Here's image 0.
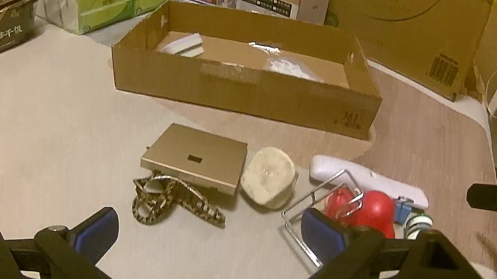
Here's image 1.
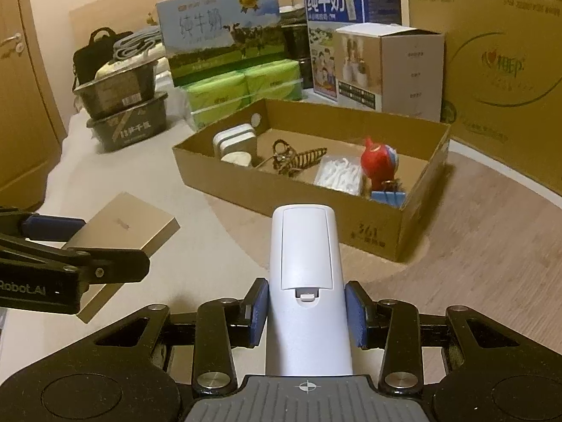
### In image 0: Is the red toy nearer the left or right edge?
right

